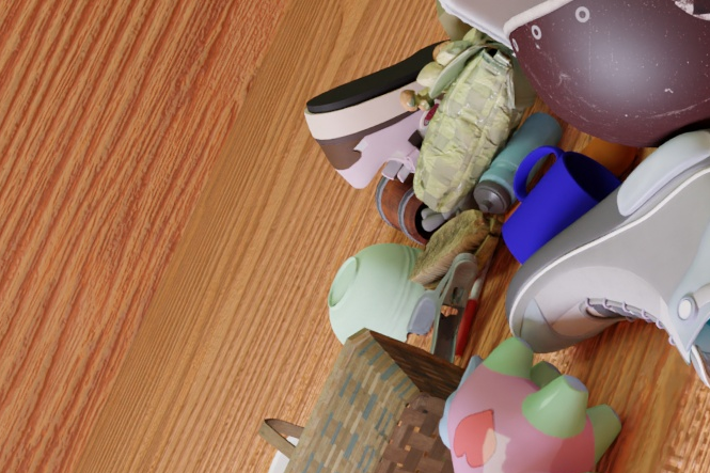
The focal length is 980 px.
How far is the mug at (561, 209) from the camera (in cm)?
82.3
